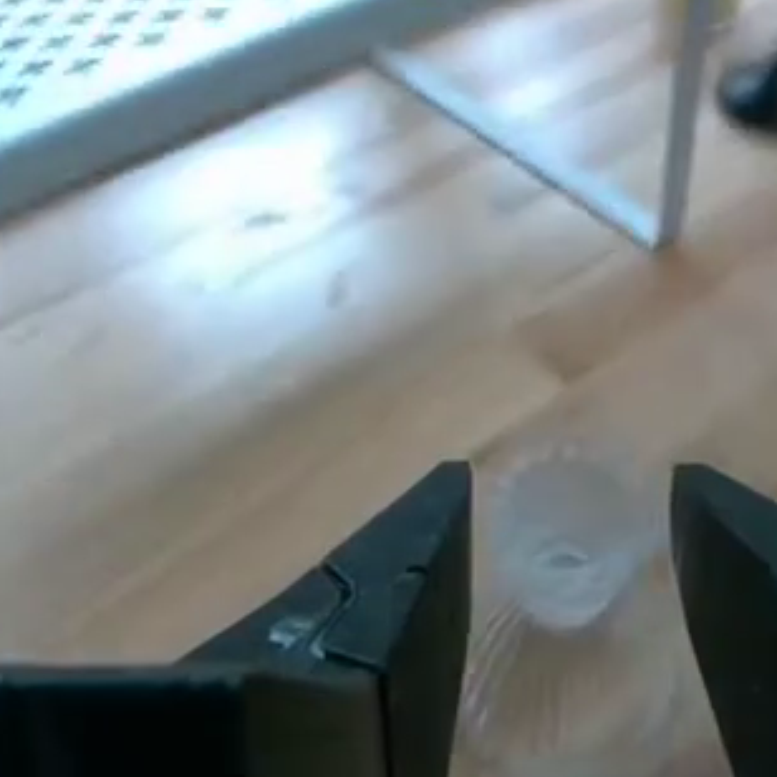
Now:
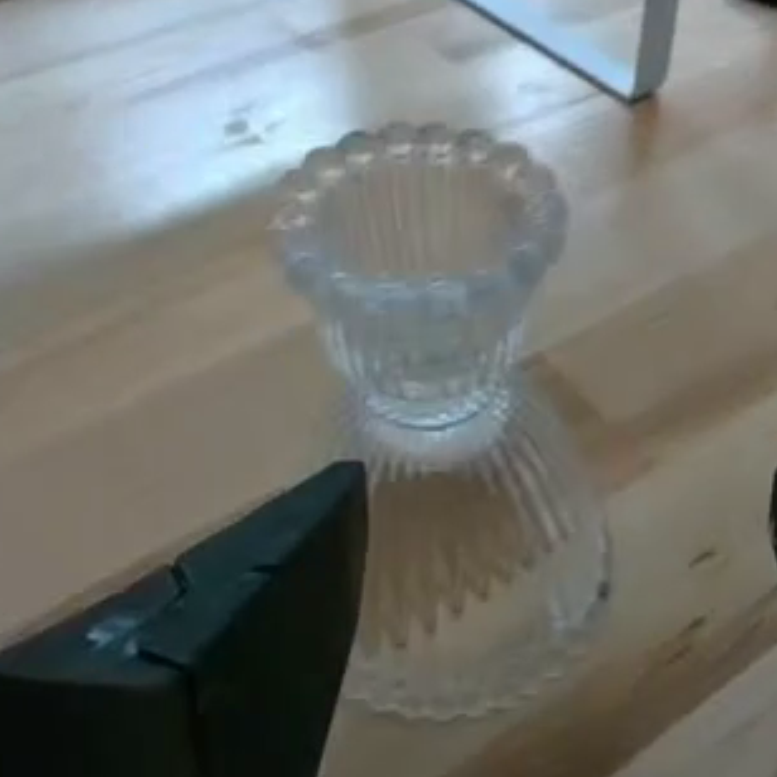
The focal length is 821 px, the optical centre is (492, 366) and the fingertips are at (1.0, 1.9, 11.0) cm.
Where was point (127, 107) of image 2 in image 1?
[245, 283]
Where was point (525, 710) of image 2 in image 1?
out of view
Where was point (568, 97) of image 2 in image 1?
[601, 248]
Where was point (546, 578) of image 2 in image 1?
[633, 691]
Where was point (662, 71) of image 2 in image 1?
[680, 219]
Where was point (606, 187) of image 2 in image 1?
[641, 338]
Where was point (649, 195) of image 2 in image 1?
[676, 342]
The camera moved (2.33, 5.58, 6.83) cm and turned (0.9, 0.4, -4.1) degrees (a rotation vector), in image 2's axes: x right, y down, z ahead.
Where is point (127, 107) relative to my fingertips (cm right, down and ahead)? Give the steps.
In image 1: (245, 283)
Lens distortion: small
Without the rotation = (245, 283) rotated by (-0.9, -0.4, 4.1) degrees = (245, 278)
Disparity in y = 278 - 107 = 171 px
Pixels from centre = 278 - 366 = -88 px
Depth = (focal length · move down - pixels from centre · move ahead) / disparity = (821 · 5.58 - (-88) · 6.83) / 171 = (4581.18 - (-601.04)) / 171 = 5182.22 / 171 = 30.3 cm
Right of the camera ≈ -13.6 cm
Down from the camera ≈ -9.7 cm
From the fingertips = (right, down, depth) - fingertips = (-13.6, -9.7, 30.3) - (1.0, 1.9, 11.0) = (-14.6, -11.6, 19.3) cm
Between the fingers? no
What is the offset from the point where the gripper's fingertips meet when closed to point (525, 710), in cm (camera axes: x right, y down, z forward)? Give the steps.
In image 1: out of view, so can't triangulate
Depth by eye ≈ 16.0 cm
Right of the camera = (x - centre x) · depth / focal length = (525 - 492) · 16.0 / 821 = 0.6 cm
Down from the camera = (y - centre y) · depth / focal length = (710 - 366) · 16.0 / 821 = 6.7 cm
From the fingertips = (right, down, depth) - fingertips = (0.6, 6.7, 16.0) - (1.0, 1.9, 11.0) = (-0.4, 4.8, 5.0) cm
Between the fingers? no
